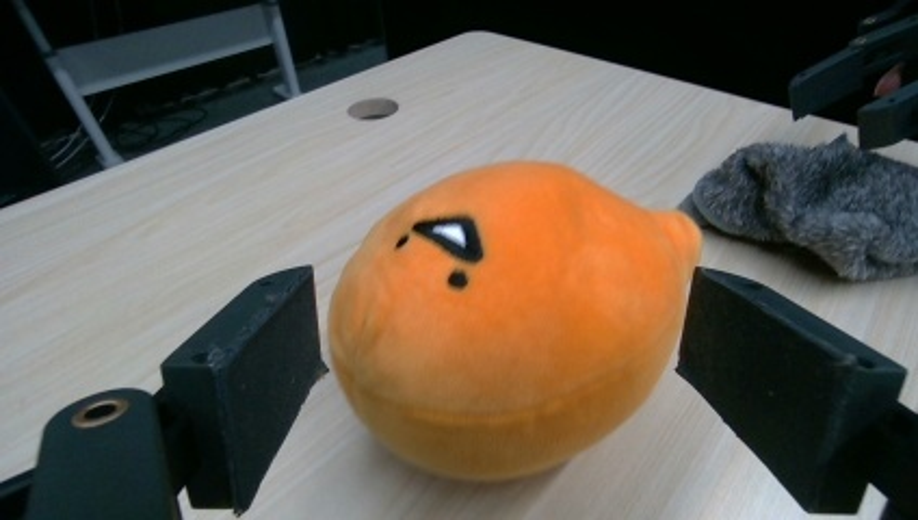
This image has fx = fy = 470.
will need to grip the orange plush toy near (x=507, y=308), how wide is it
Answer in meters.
Around 0.11 meters
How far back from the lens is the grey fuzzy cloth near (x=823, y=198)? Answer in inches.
Around 11 inches
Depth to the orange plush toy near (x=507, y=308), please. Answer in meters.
Around 0.14 meters
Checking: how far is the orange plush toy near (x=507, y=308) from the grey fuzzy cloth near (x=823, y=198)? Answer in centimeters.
Around 24 centimeters
